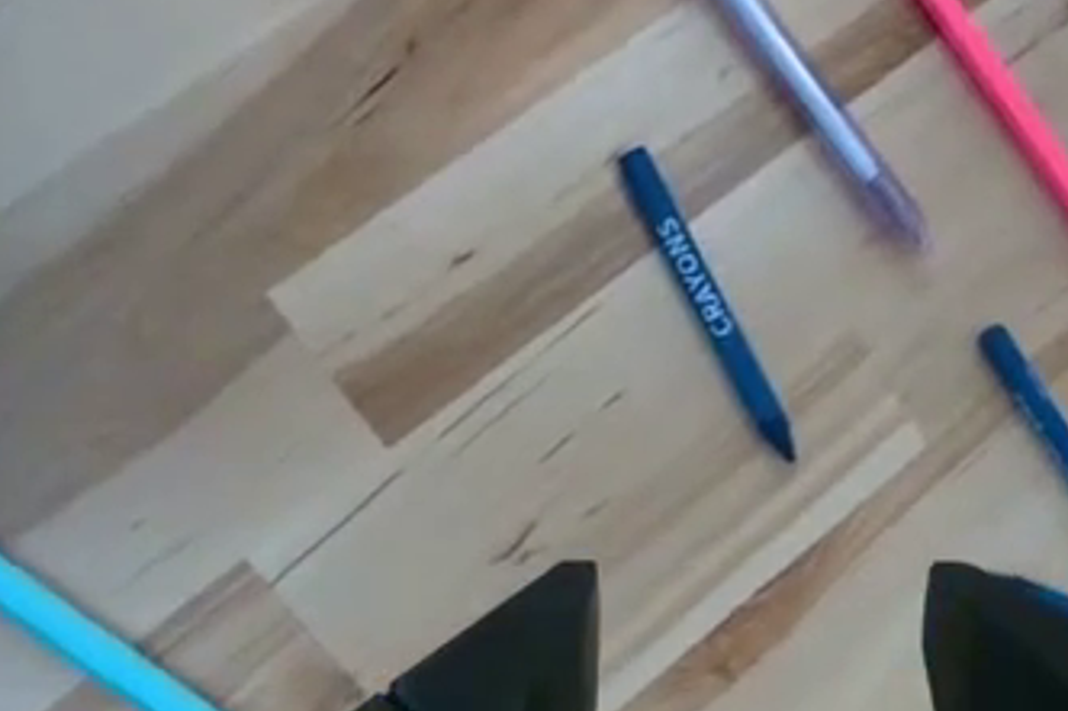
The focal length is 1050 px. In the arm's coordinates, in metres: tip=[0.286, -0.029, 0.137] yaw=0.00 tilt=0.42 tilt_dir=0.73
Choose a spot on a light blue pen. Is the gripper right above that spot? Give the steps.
Light blue pen: pixel (4, 603)
Where the gripper would land: (528, 470)
Error right in the image: about -0.113 m
Error up in the image: about -0.023 m
Image right, in the arm's axes = (cos(yaw), sin(yaw)) = (cos(0.00), sin(0.00)) = (1.000, 0.000)
Image up, in the arm's axes = (-sin(yaw), cos(yaw)) = (0.000, 1.000)
Move = error right * image right + error up * image up = -0.113 * (1.000, 0.000) + (-0.023) * (0.000, 1.000) = (-0.113, -0.023) m
Goal = tip + move = (0.286, -0.029) + (-0.113, -0.023) = (0.173, -0.052) m
Length of the move = sqrt((-0.113)^2 + (-0.023)^2) = 0.115 m
Lined up (within 0.02 m)? 0.115 >= 0.02, so no
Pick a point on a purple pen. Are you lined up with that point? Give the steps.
Purple pen: pixel (757, 40)
Where the gripper would land: (528, 470)
Error right in the image: about 0.058 m
Error up in the image: about 0.107 m
Image right, in the arm's axes = (cos(yaw), sin(yaw)) = (cos(0.00), sin(0.00)) = (1.000, 0.000)
Image up, in the arm's axes = (-sin(yaw), cos(yaw)) = (0.000, 1.000)
Move = error right * image right + error up * image up = 0.058 * (1.000, 0.000) + 0.107 * (0.000, 1.000) = (0.058, 0.107) m
Goal = tip + move = (0.286, -0.029) + (0.058, 0.107) = (0.344, 0.078) m
Length of the move = sqrt(0.058^2 + 0.107^2) = 0.122 m
Lined up (within 0.02 m)? 0.122 >= 0.02, so no
